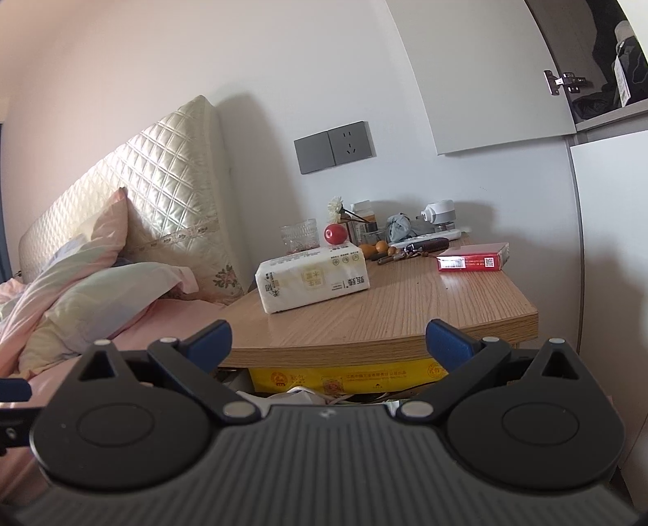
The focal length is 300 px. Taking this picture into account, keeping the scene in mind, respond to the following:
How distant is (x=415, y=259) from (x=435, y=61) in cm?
43.2

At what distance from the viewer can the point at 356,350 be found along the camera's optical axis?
0.802ft

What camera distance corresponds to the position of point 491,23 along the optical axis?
0.435 metres

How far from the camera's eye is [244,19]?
2.025ft

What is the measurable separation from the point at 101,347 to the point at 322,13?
808 mm

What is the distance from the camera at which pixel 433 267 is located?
0.397m

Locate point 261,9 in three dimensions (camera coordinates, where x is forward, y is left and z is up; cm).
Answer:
(59.7, 17.4, 68.1)

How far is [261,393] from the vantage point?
1.206 ft

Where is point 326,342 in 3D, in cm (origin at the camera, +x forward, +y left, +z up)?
(25.5, -0.2, -6.8)

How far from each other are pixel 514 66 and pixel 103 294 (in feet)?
3.044

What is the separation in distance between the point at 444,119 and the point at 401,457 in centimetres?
64.1

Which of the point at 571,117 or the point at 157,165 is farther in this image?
the point at 157,165

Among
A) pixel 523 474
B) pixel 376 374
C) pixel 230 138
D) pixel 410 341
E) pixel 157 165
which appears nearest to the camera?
pixel 523 474

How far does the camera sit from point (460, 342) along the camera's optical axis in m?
0.097

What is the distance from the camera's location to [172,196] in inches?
25.31

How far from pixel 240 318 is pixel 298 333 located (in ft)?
0.404

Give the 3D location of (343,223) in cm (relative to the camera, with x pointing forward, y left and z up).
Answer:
(63.2, -4.1, 8.2)

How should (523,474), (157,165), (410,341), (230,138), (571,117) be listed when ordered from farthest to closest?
1. (230,138)
2. (157,165)
3. (571,117)
4. (410,341)
5. (523,474)

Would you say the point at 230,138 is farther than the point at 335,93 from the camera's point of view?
Yes

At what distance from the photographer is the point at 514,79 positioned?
46.2 centimetres

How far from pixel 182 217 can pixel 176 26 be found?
67.3 cm

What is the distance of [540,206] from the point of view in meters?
0.540
